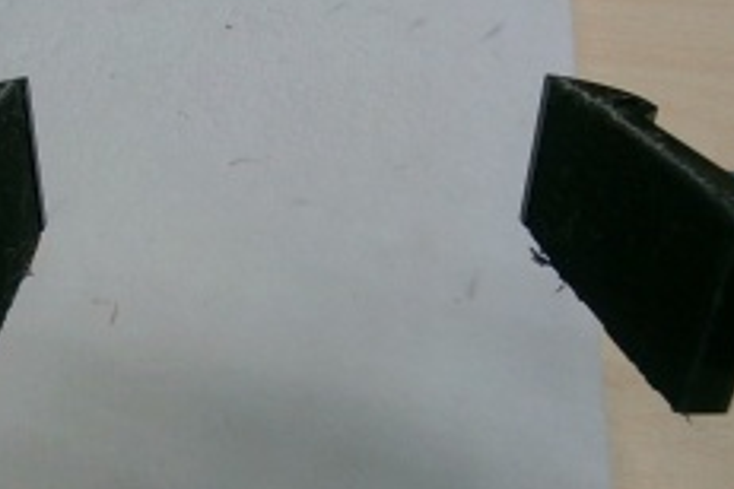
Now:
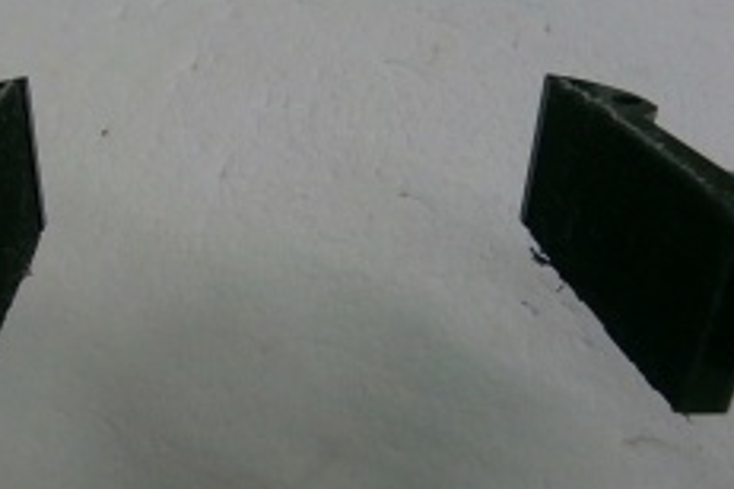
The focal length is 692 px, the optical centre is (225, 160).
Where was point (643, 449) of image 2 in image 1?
[248, 164]
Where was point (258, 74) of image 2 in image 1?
[28, 32]
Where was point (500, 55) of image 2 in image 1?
out of view
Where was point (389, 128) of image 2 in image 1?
[112, 44]
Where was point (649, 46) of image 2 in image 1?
out of view
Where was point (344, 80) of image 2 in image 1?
[84, 24]
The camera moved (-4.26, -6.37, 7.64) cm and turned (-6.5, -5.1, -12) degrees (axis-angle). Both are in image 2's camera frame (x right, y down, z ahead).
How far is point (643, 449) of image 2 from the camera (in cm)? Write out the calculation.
In image 1: (248, 164)
Lens distortion: small
With the camera's turn undone = (248, 164) rotated by (6.5, 5.1, 12) degrees = (317, 97)
Parallax in y = 97 - 449 = -352 px
Pixels from centre = 97 - 160 = -63 px
Depth = (focal length × move down - pixels from centre × move ahead) / parallax = (692 × (-6.37) - (-63) × 7.64) / (-352) = (-4408.04 - (-481.32)) / (-352) = -3926.72 / (-352) = 11.2 cm
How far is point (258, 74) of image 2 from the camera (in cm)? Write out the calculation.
In image 1: (28, 32)
Lens distortion: small
With the camera's turn undone = (28, 32) rotated by (6.5, 5.1, 12) degrees = (127, -80)
Parallax in y = -80 - 74 = -154 px
Pixels from centre = -80 - 160 = -240 px
Depth = (focal length × move down - pixels from centre × move ahead) / parallax = (692 × (-6.37) - (-240) × 7.64) / (-154) = (-4408.04 - (-1833.6)) / (-154) = -2574.44 / (-154) = 16.7 cm
